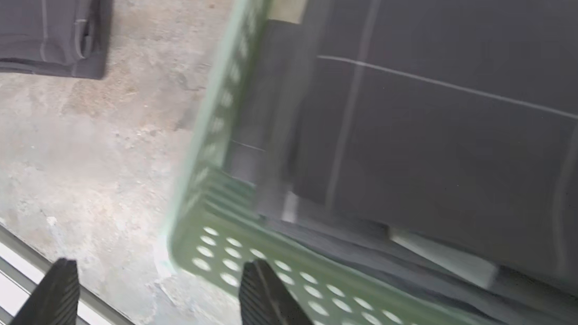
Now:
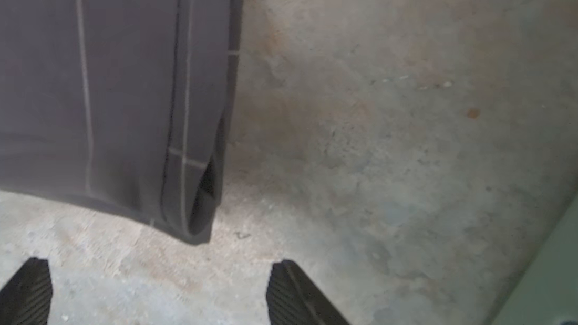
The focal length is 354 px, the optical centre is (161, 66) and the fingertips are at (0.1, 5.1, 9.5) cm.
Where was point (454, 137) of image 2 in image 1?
[206, 18]
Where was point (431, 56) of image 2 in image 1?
out of view
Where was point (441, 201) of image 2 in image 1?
[205, 48]
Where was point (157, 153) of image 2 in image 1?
[70, 27]
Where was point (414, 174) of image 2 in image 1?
[192, 37]
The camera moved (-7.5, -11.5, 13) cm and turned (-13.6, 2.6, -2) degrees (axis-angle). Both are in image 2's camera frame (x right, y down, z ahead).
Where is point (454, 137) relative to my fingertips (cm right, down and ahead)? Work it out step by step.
Match in image 1: (206, 18)
Lens distortion: small
With the camera's turn undone = (206, 18) rotated by (13.6, -2.6, 2) degrees = (195, -70)
Shift in x = 195 - 454 = -259 px
Pixels from centre = 195 - 161 = 34 px
Depth = (focal length · move right - pixels from centre · move ahead) / shift = (354 · (-7.5) - 34 · 13) / (-259) = (-2655 - 442) / (-259) = -3097 / (-259) = 12.0 cm
Right of the camera = (x - centre x) · depth / focal length = (454 - 161) · 12.0 / 354 = 9.9 cm
Down from the camera = (y - centre y) · depth / focal length = (137 - 66) · 12.0 / 354 = 2.4 cm
From the fingertips = (right, down, depth) - fingertips = (9.9, 2.4, 12.0) - (0.1, 5.1, 9.5) = (9.8, -2.7, 2.5) cm
Would closing now pinch that exact spot? no
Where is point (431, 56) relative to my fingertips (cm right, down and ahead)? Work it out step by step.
Match in image 1: out of view, so can't triangulate
Depth ≈ 11.7 cm
Right of the camera = (x - centre x) · depth / focal length = (431 - 161) · 11.7 / 354 = 8.9 cm
Down from the camera = (y - centre y) · depth / focal length = (56 - 66) · 11.7 / 354 = -0.3 cm
From the fingertips = (right, down, depth) - fingertips = (8.9, -0.3, 11.7) - (0.1, 5.1, 9.5) = (8.8, -5.4, 2.2) cm
Would closing now pinch that exact spot? no
